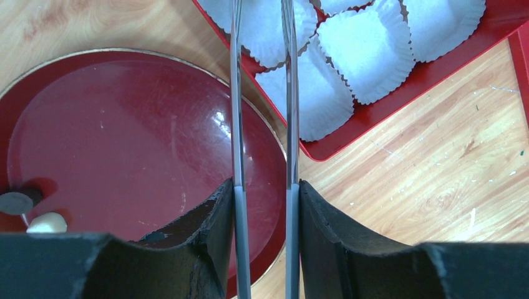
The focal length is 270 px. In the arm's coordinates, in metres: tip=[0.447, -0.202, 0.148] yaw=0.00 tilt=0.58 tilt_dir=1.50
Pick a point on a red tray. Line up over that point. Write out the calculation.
Red tray: pixel (449, 71)
Spot straight below the gripper: (261, 132)
Offset right in the picture ~ 0.146 m
Offset up in the picture ~ 0.061 m
Picture right, in the arm's axes = (cos(yaw), sin(yaw)) = (cos(0.00), sin(0.00)) = (1.000, 0.000)
Picture up, in the arm's axes = (-sin(yaw), cos(yaw)) = (0.000, 1.000)
Move = offset right * picture right + offset up * picture up = 0.146 * (1.000, 0.000) + 0.061 * (0.000, 1.000) = (0.146, 0.061) m
New position = tip + move = (0.447, -0.202) + (0.146, 0.061) = (0.593, -0.141) m
Distance to move = sqrt(0.146**2 + 0.061**2) = 0.158 m
Lined up before the move (within 0.02 m)? 0.158 >= 0.02, so no
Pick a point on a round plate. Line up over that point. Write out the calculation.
Round plate: pixel (125, 137)
Spot straight below the gripper: (261, 132)
Offset right in the picture ~ -0.134 m
Offset up in the picture ~ -0.007 m
Picture right, in the arm's axes = (cos(yaw), sin(yaw)) = (cos(0.00), sin(0.00)) = (1.000, 0.000)
Picture up, in the arm's axes = (-sin(yaw), cos(yaw)) = (0.000, 1.000)
Move = offset right * picture right + offset up * picture up = -0.134 * (1.000, 0.000) + (-0.007) * (0.000, 1.000) = (-0.134, -0.007) m
New position = tip + move = (0.447, -0.202) + (-0.134, -0.007) = (0.313, -0.209) m
Distance to move = sqrt((-0.134)**2 + (-0.007)**2) = 0.134 m
Lined up before the move (within 0.02 m)? 0.134 >= 0.02, so no
